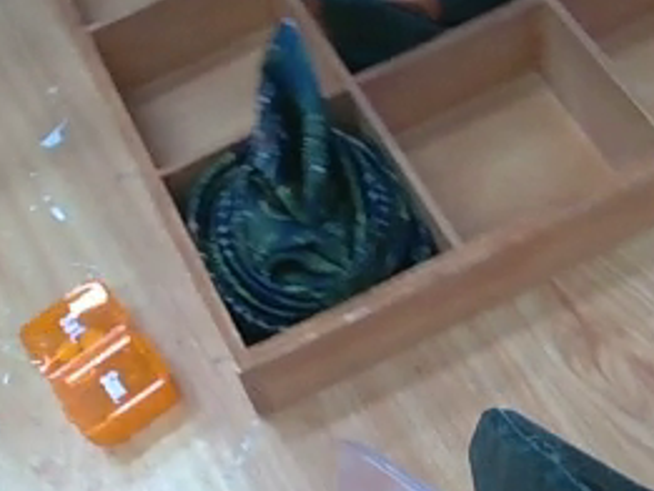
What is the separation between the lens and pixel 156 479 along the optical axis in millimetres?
361

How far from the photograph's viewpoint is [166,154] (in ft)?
1.407

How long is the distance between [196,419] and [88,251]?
0.305 feet

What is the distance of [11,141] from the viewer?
447 millimetres

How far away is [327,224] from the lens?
0.336 m

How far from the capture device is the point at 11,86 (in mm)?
464

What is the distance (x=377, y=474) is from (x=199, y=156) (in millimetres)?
136

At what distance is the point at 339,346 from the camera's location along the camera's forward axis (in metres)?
0.346

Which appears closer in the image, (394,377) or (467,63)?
(394,377)

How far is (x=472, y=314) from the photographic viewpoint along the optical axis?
37.9cm

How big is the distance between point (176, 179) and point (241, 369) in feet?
0.282

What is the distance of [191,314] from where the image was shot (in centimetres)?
39.4

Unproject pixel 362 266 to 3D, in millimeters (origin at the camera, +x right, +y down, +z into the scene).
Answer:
(11, 8, 335)

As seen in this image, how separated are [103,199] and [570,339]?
204mm

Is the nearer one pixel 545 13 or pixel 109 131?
pixel 545 13

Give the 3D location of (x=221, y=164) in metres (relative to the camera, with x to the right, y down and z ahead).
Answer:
(-0.040, -0.031, 0.371)

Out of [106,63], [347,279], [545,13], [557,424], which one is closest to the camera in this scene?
[347,279]

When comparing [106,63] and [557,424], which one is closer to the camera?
[557,424]

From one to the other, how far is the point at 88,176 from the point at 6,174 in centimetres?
4.1

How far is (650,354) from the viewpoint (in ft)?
1.209

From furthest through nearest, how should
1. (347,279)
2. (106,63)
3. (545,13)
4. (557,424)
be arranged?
(106,63) > (545,13) > (557,424) > (347,279)

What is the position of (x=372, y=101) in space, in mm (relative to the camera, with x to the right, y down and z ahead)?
(17, -56, 390)

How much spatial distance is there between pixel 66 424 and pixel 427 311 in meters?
0.148
